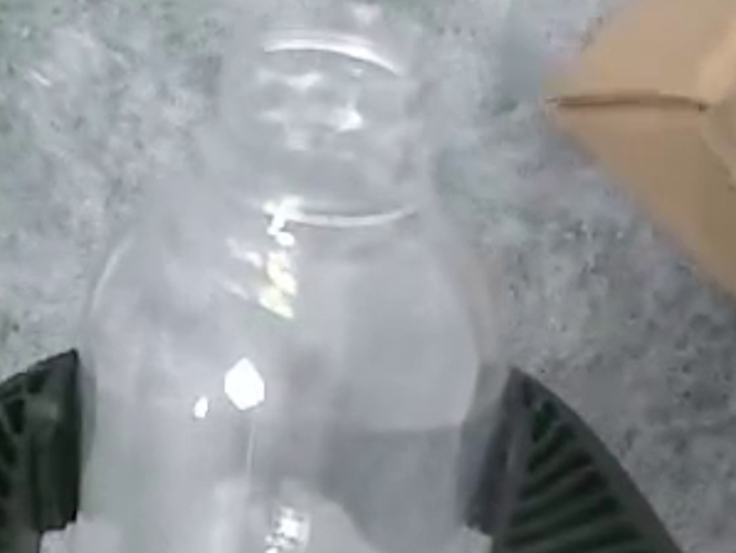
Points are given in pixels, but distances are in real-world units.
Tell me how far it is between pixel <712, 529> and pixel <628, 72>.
9.1 centimetres

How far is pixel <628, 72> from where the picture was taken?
16.1 centimetres

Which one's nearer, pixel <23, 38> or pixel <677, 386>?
pixel <23, 38>

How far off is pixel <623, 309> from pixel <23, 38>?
11.3 centimetres

